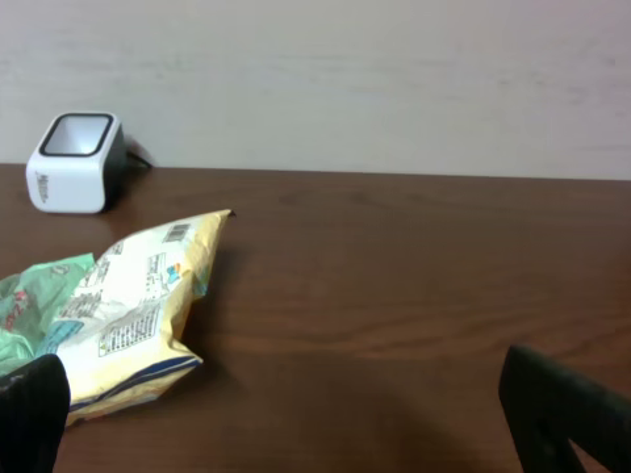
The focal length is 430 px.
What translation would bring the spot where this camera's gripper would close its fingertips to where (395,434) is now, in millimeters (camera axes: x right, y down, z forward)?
(58, 88, 174)

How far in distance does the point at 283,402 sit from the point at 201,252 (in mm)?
124

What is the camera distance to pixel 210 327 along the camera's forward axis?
1.095 ft

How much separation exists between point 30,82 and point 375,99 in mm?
458

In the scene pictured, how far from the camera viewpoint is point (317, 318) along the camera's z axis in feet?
1.154

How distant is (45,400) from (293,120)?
0.532 m

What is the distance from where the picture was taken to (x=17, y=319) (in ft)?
0.889

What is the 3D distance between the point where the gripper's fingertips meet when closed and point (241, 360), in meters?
0.226

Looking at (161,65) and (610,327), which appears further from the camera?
(161,65)

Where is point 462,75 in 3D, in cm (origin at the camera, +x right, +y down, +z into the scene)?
(18.5, -20.5, 55.9)

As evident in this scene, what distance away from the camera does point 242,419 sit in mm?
267

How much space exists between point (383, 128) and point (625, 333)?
1.161ft

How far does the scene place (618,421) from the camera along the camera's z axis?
0.228 ft

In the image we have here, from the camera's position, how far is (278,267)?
41.0 centimetres

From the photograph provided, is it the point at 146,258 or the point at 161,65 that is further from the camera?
the point at 161,65

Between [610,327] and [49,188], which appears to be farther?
[49,188]

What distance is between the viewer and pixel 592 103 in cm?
58.6

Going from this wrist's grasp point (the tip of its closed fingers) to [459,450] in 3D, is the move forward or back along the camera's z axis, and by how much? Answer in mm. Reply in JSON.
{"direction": "forward", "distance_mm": 169}

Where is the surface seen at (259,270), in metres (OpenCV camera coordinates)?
(-0.054, 0.032, 0.404)

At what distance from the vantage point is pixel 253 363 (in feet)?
1.007

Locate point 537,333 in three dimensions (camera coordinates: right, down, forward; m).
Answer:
(0.175, 0.077, 0.357)

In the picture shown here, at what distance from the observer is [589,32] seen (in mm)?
542

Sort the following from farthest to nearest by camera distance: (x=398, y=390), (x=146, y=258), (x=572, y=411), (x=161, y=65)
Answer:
(x=161, y=65) > (x=146, y=258) > (x=398, y=390) > (x=572, y=411)

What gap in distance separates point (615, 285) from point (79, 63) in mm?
650

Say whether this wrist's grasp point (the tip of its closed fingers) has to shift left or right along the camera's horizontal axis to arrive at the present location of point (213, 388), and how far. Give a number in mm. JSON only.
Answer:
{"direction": "left", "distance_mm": 61}

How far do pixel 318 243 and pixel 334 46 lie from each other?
0.257m

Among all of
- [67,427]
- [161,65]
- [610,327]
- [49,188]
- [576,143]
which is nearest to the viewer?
[67,427]
